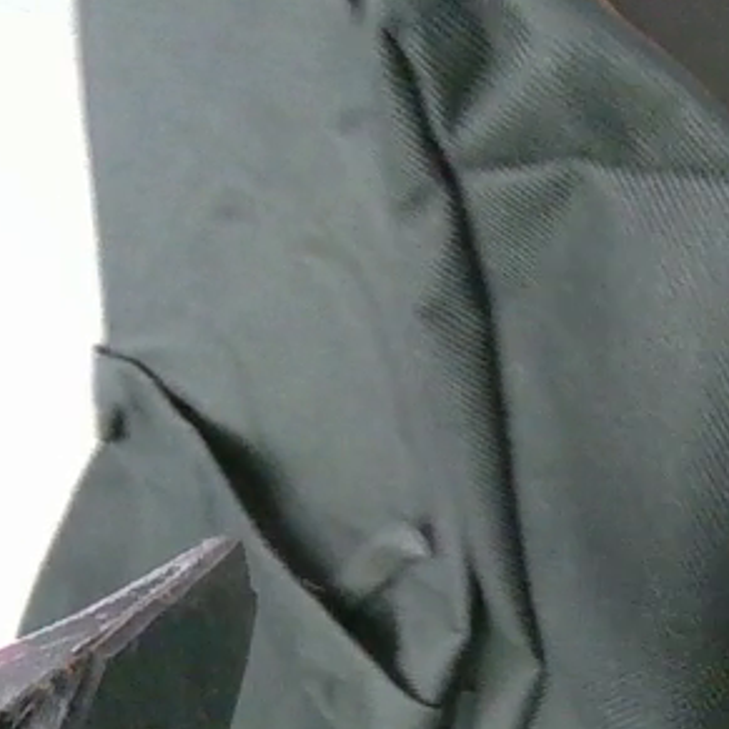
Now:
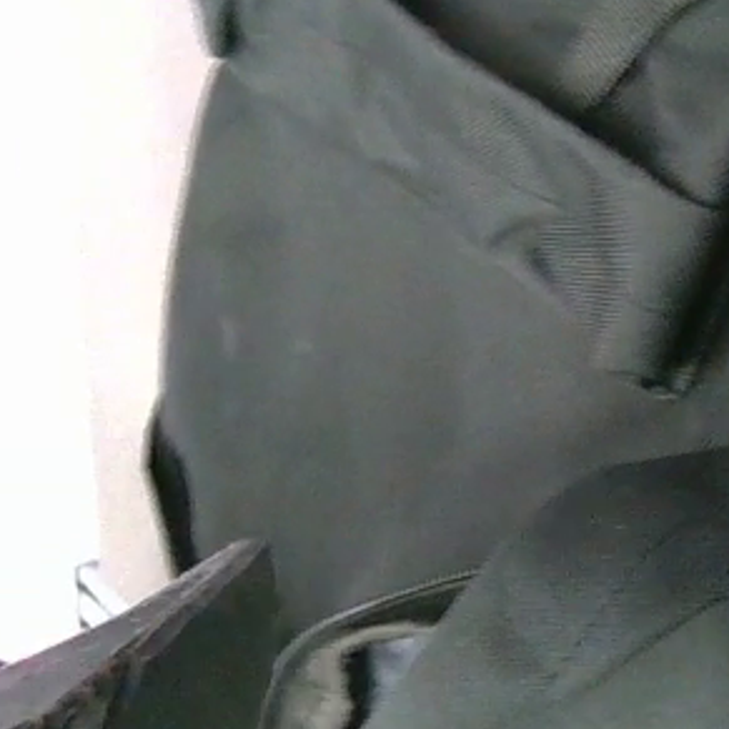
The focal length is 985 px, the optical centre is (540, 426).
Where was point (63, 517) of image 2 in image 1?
out of view
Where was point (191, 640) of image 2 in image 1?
on the gripper
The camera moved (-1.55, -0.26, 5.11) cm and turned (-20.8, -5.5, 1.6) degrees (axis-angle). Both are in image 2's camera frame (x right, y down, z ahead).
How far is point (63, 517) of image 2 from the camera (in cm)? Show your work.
Same point in image 1: out of view, so can't triangulate
Estimated depth ~ 73.6 cm
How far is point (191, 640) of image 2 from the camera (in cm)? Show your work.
Same point in image 1: it moves with the camera, so can't triangulate
Estimated depth ~ 10.9 cm
